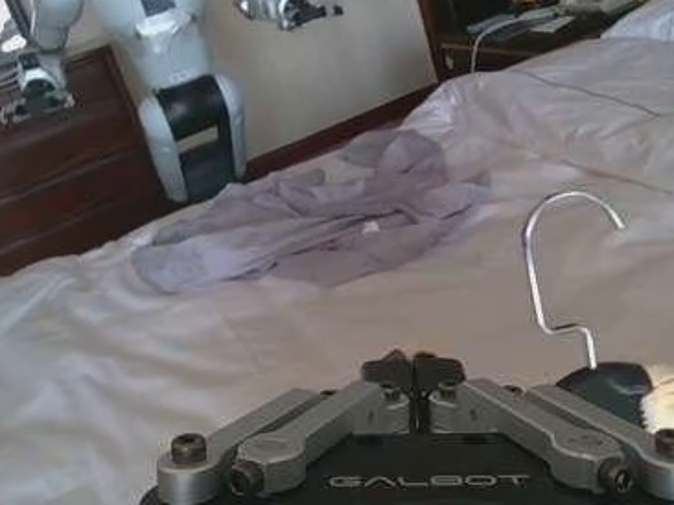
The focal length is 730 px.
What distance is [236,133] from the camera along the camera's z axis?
2.10 metres

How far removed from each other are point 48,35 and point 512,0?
1.57m

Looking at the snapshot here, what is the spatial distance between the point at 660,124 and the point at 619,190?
14.9cm

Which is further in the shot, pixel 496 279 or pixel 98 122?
pixel 98 122

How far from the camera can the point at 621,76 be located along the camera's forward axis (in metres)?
1.40

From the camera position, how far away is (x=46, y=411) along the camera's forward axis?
39.96 inches

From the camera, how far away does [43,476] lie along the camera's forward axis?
0.88 metres

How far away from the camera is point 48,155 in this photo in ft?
9.30

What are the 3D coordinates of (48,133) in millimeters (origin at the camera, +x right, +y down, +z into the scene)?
(-1108, -461, 2812)

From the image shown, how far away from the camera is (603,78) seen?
1409 millimetres

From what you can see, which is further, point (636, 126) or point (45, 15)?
point (45, 15)

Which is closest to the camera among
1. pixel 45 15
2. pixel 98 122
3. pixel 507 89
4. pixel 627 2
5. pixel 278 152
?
pixel 507 89

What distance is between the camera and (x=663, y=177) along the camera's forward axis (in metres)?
1.03

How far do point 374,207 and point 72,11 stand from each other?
3.314ft

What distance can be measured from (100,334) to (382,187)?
1.714 feet

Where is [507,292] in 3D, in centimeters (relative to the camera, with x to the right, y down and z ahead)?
(22.3, 5.1, 94.0)

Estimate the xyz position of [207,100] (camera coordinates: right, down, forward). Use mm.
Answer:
(-344, -406, 1926)

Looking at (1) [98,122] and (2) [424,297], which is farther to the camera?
(1) [98,122]

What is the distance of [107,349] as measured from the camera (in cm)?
113.0

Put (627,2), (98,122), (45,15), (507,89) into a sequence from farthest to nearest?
(98,122), (627,2), (45,15), (507,89)

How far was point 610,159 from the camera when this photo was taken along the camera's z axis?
1145mm

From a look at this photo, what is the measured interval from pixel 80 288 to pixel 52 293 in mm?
58

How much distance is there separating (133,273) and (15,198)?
1.73m
